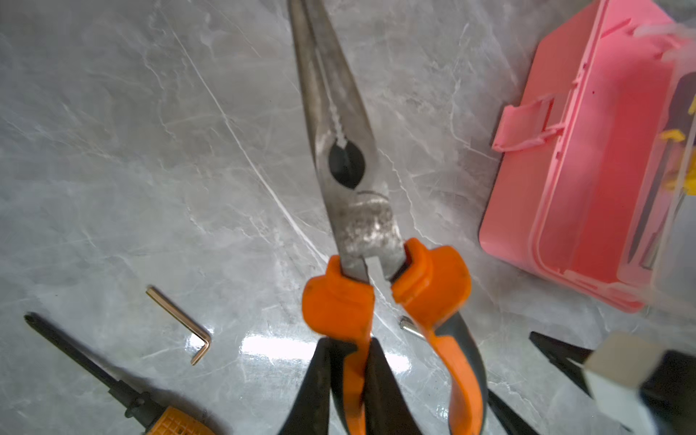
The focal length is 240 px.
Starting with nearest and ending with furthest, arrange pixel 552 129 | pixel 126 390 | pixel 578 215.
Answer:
pixel 126 390 → pixel 552 129 → pixel 578 215

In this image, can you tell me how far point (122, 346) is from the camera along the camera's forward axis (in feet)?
0.663

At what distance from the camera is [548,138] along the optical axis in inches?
8.88

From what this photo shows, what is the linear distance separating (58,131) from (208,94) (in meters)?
0.114

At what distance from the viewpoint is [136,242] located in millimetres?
203

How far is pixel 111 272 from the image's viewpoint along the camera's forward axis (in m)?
0.200

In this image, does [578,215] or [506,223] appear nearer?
[506,223]

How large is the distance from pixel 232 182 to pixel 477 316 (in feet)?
0.955

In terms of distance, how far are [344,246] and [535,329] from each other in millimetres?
346

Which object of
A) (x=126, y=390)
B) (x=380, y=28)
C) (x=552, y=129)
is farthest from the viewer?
(x=380, y=28)

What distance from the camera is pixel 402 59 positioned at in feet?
0.833

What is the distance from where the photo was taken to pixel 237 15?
8.61 inches

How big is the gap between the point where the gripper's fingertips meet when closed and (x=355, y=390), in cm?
2.6

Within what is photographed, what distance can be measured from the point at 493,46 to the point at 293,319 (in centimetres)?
35.1

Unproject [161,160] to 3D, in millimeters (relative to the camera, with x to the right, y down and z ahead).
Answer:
(-157, -43, 207)

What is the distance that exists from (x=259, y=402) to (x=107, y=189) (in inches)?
8.52

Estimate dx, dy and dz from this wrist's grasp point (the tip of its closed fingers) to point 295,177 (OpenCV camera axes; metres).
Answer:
(-0.048, -0.084, 0.137)

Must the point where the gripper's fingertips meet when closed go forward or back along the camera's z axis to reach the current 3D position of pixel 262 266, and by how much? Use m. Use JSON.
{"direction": "forward", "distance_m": 0.131}

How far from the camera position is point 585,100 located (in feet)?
1.000

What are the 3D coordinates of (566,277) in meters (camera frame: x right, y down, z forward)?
(0.191, 0.051, 0.211)

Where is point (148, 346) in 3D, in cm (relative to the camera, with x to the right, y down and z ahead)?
(-16.8, 10.4, 20.6)

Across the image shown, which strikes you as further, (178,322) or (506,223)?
(506,223)

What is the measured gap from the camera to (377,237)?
69 millimetres

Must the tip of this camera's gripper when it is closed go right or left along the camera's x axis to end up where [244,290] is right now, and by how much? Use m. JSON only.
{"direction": "left", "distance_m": 0.092}

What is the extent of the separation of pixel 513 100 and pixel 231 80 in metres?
0.305

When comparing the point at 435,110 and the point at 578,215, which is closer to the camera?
the point at 435,110

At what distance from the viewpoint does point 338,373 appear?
0.239 ft
